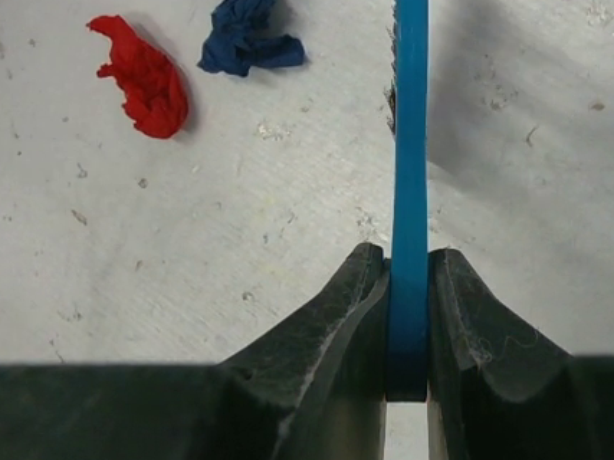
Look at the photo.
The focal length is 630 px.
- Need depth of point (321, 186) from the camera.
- 290 mm
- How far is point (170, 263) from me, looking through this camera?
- 334 mm
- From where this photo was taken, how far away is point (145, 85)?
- 302 mm
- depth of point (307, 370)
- 79 mm
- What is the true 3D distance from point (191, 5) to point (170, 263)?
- 128 mm
